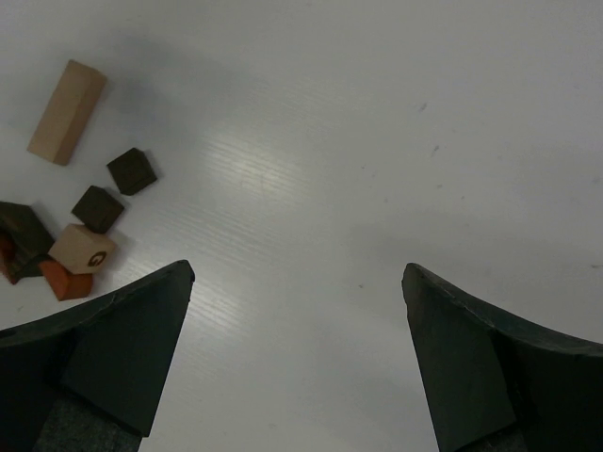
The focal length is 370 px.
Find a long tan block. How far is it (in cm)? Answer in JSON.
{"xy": [66, 112], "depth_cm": 31.5}
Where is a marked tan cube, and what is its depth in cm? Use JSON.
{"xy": [83, 249], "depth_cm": 28.8}
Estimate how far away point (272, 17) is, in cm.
31.7
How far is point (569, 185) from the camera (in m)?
0.28
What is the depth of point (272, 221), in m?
0.30
